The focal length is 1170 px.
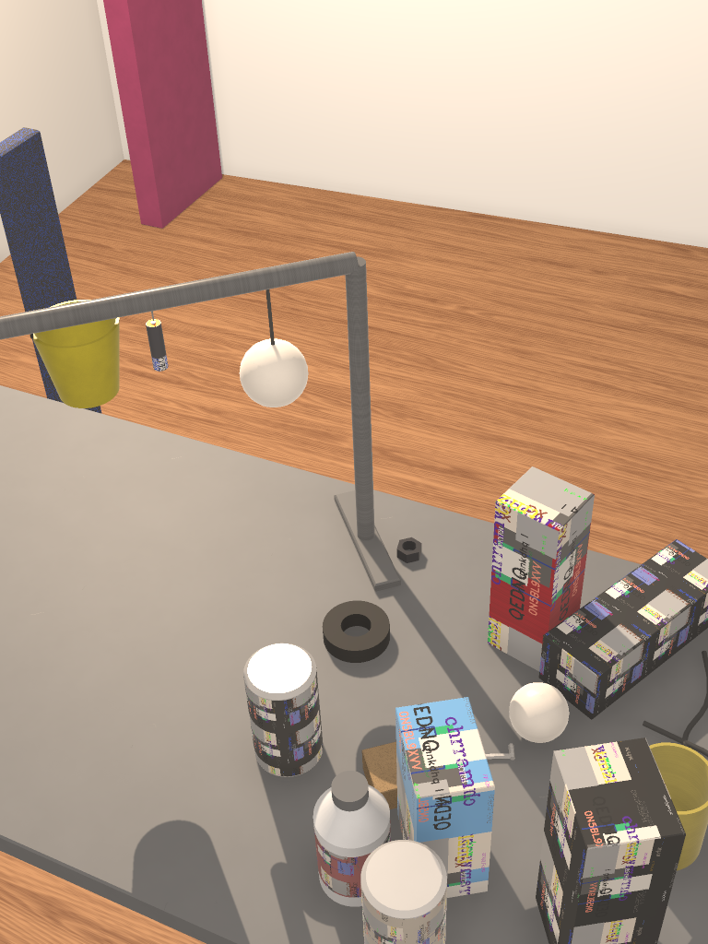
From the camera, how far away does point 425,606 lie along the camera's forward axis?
4.163ft

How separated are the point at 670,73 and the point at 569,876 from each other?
289.8 cm

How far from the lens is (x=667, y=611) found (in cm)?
116.2

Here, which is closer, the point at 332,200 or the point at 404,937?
the point at 404,937

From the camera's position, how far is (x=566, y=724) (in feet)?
3.635

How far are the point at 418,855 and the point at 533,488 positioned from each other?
1.205 feet

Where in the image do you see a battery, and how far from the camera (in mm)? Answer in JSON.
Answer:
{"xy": [157, 345], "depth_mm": 1093}

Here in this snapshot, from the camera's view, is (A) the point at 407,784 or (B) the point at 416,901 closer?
(B) the point at 416,901

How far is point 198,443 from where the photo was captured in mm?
1499

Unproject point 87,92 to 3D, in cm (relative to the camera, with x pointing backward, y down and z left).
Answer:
(-388.9, -126.1, 88.7)

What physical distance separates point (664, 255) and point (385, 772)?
279.2cm

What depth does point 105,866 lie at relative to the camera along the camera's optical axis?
1.042m

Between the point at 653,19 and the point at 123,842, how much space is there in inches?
112.77

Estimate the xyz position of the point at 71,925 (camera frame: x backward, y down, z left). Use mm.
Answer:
(-1951, 756, 471)

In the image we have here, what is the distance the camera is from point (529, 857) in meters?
1.034

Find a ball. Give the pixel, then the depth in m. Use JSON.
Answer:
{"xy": [274, 373], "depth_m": 1.129}

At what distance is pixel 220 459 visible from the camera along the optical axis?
147.3 centimetres

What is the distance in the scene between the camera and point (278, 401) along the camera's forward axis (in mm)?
1146
